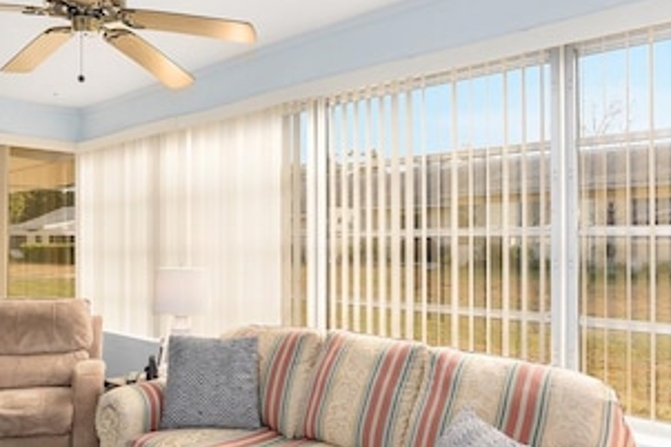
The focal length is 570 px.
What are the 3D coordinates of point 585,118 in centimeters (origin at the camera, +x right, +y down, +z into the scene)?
(106, -44, 248)

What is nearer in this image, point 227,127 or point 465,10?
point 465,10

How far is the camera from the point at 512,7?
2649mm

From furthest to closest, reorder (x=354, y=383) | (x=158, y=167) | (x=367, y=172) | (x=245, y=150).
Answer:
(x=158, y=167) → (x=245, y=150) → (x=367, y=172) → (x=354, y=383)

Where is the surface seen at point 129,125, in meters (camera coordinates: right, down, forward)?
(-1.72, -0.81, 4.72)

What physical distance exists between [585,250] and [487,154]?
0.62m

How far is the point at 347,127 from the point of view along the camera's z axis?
328cm

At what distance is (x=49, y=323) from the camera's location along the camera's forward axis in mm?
3888

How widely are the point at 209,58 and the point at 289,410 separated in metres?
2.39

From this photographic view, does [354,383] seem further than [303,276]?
No

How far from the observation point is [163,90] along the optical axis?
4394 mm

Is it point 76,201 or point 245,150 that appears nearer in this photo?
point 245,150

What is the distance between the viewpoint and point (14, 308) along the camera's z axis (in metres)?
3.86

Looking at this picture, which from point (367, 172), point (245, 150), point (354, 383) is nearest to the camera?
point (354, 383)

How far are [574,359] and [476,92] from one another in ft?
4.28

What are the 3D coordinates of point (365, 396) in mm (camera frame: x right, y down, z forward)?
(128, 765, 2493)

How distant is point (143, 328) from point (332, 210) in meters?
2.27

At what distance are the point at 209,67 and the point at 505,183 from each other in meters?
2.32

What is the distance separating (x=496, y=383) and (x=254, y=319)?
1.84 metres

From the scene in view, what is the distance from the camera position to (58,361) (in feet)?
12.5

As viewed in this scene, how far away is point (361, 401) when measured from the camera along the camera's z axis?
98.1 inches

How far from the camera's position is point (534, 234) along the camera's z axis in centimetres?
257

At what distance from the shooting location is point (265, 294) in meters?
3.62
